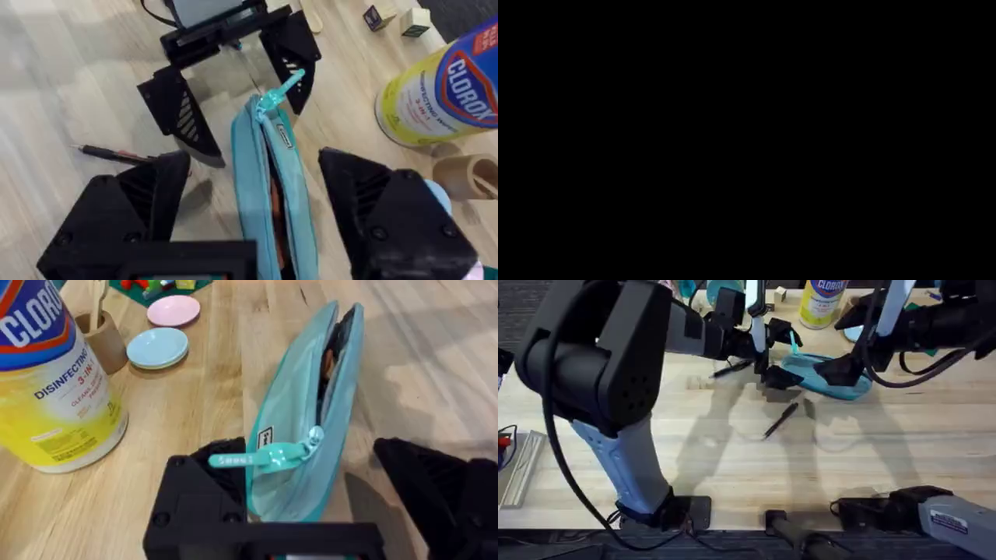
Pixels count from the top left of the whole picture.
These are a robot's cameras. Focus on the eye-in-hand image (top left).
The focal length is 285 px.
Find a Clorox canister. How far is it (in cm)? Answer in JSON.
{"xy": [444, 86], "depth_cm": 29.4}
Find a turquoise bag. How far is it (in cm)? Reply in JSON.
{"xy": [267, 182], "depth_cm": 28.0}
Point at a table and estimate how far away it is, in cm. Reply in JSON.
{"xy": [63, 70], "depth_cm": 36.3}
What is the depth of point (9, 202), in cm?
32.6
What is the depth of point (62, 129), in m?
0.349
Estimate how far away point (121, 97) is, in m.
0.367
